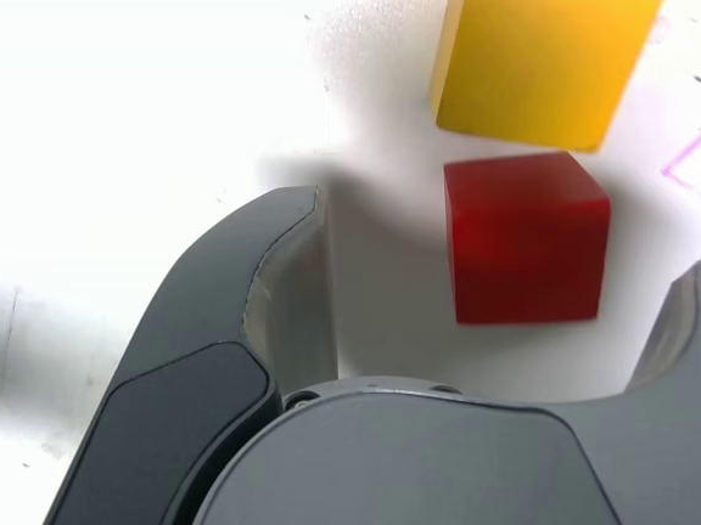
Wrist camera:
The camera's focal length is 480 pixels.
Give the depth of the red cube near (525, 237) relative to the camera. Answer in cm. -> Estimated at 12.5 cm.
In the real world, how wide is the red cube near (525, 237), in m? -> It measures about 0.040 m.
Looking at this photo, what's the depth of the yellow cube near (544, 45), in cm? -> Looks like 10.5 cm.
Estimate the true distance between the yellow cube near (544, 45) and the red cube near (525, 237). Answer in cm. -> Somewhere around 4.8 cm.
